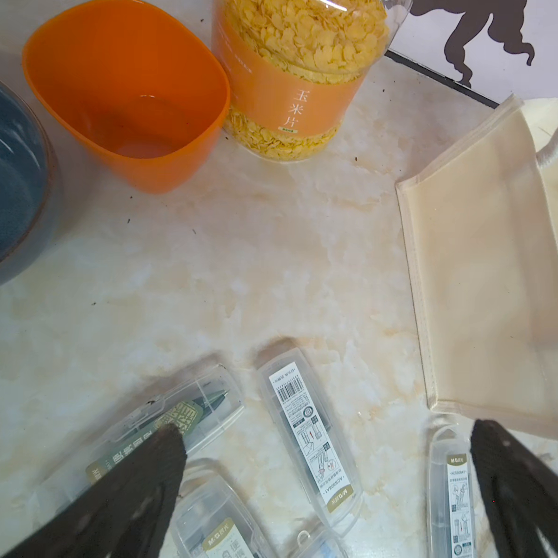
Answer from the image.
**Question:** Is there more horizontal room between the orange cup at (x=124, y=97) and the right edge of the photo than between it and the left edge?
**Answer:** Yes.

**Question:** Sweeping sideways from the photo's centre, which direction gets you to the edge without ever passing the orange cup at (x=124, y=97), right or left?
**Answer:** Right.

